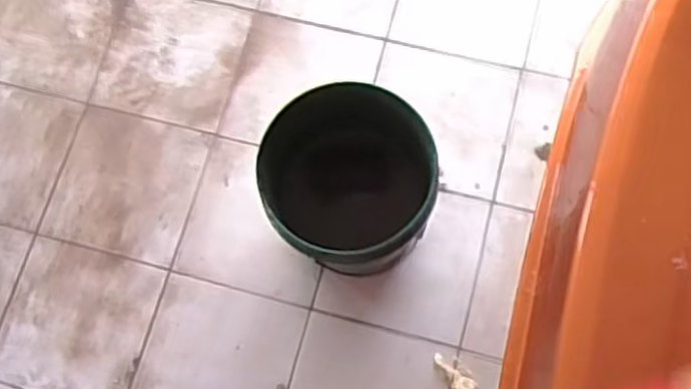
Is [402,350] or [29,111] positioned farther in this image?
[29,111]

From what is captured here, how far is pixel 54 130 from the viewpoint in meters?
1.50

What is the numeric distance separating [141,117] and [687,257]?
1.14 m

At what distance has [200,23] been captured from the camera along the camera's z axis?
5.121 feet

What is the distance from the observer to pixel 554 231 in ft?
3.31

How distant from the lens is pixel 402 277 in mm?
1394

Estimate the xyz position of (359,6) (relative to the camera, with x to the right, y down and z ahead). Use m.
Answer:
(0.030, -0.414, 1.556)

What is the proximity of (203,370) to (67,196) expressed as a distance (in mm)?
465

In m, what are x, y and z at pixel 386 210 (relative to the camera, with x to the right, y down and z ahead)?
(0.082, 0.031, 1.427)

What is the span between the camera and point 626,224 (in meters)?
0.73

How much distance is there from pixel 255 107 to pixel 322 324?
0.48m

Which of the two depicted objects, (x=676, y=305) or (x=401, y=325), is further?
(x=401, y=325)

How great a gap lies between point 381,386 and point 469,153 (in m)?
0.50

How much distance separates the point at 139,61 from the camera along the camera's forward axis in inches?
60.69

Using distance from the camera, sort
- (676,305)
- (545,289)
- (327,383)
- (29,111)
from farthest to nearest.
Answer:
(29,111) → (327,383) → (545,289) → (676,305)

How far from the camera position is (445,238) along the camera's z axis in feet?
4.62

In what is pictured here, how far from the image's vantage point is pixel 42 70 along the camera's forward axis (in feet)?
5.06

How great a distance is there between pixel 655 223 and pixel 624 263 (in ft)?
0.17

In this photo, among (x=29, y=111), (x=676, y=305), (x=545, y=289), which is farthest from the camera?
(x=29, y=111)

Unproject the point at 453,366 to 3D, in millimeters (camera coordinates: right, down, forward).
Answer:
(203, 325, 1333)

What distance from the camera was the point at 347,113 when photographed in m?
1.36

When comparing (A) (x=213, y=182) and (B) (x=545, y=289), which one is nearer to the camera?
(B) (x=545, y=289)

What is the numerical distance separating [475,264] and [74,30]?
3.275 feet
